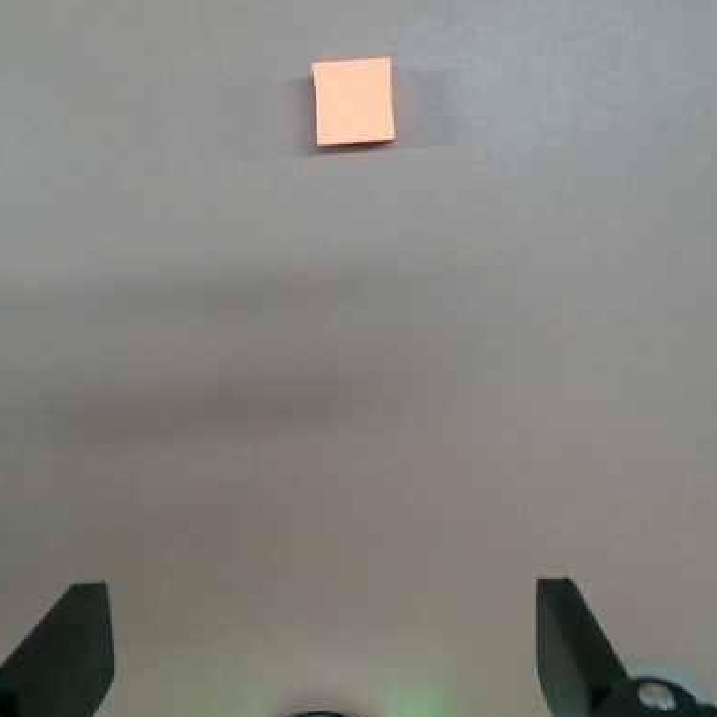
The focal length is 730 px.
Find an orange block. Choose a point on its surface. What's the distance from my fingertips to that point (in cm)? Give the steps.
Where the fingertips would meet: pixel (325, 591), depth ≈ 16.4 cm
Orange block: pixel (353, 90), depth ≈ 55.1 cm
Ahead = object depth - fingertip depth = 55.1 - 16.4 = 38.7 cm
Right of the fingertips ≈ -0.4 cm
Down from the fingertips ≈ -24.1 cm
Distance = √(ahead² + right² + down²) = √(38.7² + (-0.4)² + (-24.1)²) = 45.6 cm
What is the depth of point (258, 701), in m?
0.73
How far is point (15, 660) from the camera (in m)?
0.12
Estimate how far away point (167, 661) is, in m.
0.72
